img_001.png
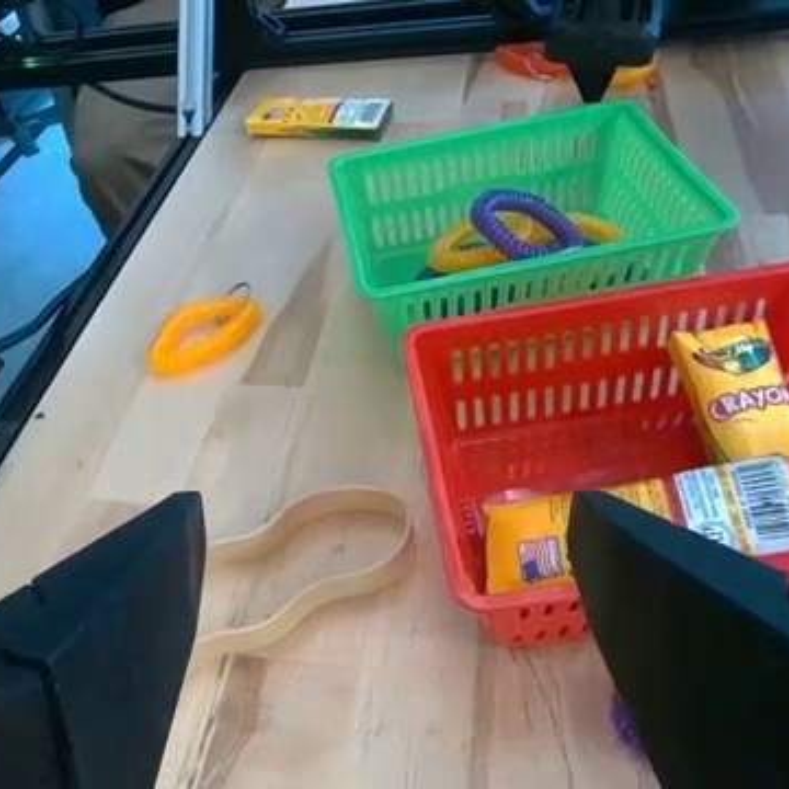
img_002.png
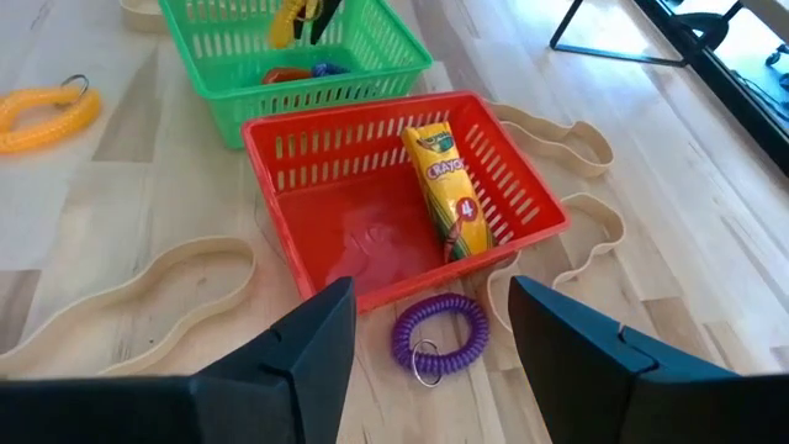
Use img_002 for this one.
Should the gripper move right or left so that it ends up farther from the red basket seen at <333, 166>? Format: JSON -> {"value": "right"}
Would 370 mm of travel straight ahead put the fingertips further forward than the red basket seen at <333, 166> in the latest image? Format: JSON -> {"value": true}
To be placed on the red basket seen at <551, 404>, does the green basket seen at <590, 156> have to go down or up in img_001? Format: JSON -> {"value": "down"}
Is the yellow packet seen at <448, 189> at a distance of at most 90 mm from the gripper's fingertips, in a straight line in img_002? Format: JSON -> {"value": false}
